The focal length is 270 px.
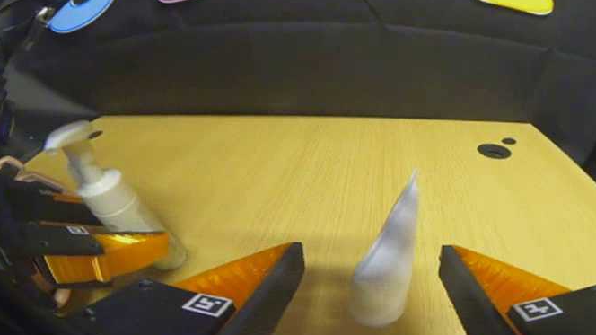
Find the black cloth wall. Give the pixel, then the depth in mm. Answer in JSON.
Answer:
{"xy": [369, 67], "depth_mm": 434}

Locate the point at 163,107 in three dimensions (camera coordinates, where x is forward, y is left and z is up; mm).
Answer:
(584, 345, 158)

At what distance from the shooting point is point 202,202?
0.32 metres

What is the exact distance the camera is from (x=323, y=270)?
0.21 meters

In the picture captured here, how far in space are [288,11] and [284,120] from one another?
0.784 ft

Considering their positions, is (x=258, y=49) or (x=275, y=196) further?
(x=258, y=49)

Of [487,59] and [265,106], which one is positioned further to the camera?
[265,106]

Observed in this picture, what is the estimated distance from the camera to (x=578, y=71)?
0.951ft

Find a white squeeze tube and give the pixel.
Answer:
(387,256)

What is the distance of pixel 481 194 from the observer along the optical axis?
26.7cm

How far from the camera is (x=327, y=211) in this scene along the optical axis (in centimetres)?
28.5

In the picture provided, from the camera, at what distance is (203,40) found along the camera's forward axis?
435mm

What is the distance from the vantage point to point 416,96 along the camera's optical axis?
0.46 m

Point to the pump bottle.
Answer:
(104, 189)

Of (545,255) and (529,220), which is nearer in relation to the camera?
(545,255)

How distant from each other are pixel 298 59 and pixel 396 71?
0.575 feet

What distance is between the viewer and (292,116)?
1.799ft

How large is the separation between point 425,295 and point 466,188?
0.582 feet

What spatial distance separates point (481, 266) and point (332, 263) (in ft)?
0.45

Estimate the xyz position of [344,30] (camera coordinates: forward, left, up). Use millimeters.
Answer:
(388, -62, 255)
